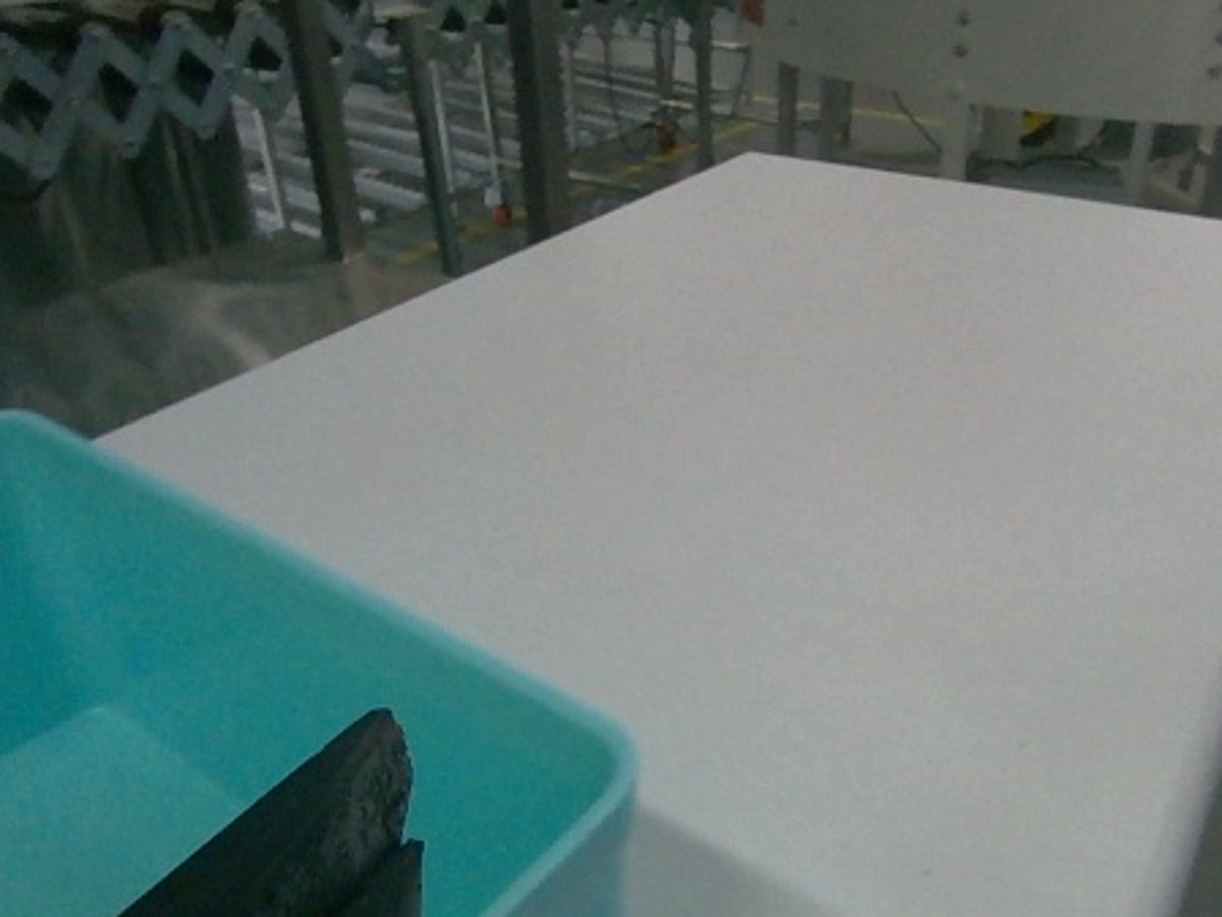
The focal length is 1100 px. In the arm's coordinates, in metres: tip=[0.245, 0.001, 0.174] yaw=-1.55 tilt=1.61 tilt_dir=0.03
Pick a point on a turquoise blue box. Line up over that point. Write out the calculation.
Turquoise blue box: pixel (341, 591)
Going straight down, the gripper lands: below the picture
Error right in the picture ~ -0.099 m
Error up in the picture ~ 0.113 m
Picture right, in the arm's axes = (cos(yaw), sin(yaw)) = (cos(-1.55), sin(-1.55)) = (0.021, -1.000)
Picture up, in the arm's axes = (-sin(yaw), cos(yaw)) = (1.000, 0.021)
Move = error right * picture right + error up * picture up = -0.099 * (0.021, -1.000) + 0.113 * (1.000, 0.021) = (0.111, 0.101) m
Target = tip + move = (0.245, 0.001) + (0.111, 0.101) = (0.356, 0.102) m
Distance to move = sqrt(0.111**2 + 0.101**2) = 0.150 m
Lined up before moving (within 0.02 m)? 0.150 >= 0.02, so no
